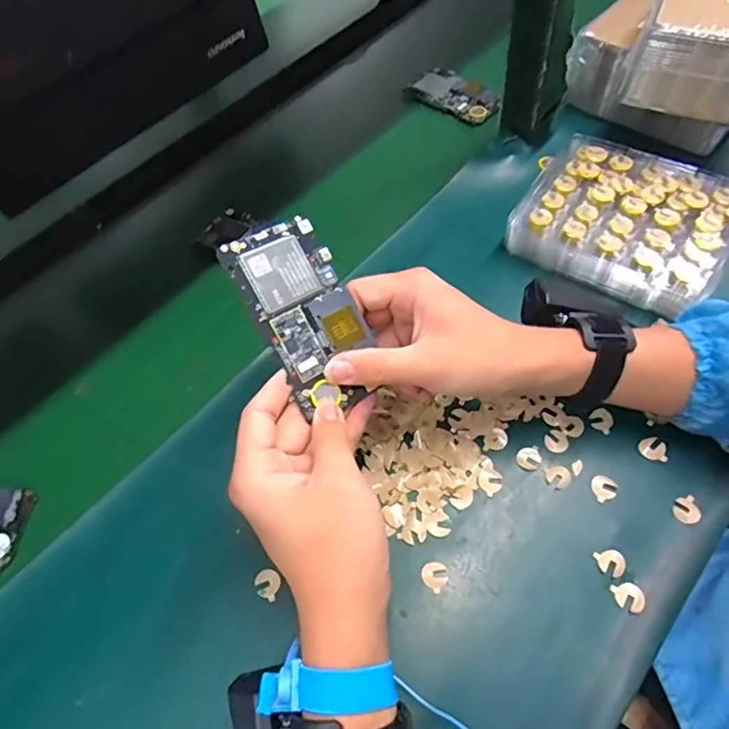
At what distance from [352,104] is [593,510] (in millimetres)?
723

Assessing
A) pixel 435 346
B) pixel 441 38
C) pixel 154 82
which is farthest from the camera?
pixel 441 38

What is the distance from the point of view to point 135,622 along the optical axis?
1.184 ft

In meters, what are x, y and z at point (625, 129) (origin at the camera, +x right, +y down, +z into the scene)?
(0.289, -0.261, 0.583)

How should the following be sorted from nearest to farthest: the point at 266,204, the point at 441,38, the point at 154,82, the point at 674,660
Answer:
the point at 674,660 < the point at 154,82 < the point at 441,38 < the point at 266,204

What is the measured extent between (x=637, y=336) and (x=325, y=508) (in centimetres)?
23.3

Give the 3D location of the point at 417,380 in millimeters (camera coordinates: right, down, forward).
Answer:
(33, 10, 327)

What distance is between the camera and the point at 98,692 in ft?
1.120

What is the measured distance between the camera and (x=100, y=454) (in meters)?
0.458

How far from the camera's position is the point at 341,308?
0.346 metres

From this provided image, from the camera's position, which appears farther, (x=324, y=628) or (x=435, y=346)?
(x=435, y=346)

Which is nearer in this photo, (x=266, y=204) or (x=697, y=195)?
(x=697, y=195)

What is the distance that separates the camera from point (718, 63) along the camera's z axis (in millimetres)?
419

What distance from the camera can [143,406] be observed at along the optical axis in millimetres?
488

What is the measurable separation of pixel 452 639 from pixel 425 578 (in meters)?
0.040

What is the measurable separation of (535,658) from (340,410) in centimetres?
19.8

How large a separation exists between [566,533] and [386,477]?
0.432ft

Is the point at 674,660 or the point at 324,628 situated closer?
the point at 324,628

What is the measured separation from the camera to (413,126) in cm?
64.2

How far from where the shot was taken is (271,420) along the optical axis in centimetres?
31.4

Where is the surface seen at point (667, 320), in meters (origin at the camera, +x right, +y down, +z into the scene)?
(0.257, -0.038, 0.445)

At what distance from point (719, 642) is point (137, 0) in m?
0.824

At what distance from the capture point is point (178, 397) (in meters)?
0.495
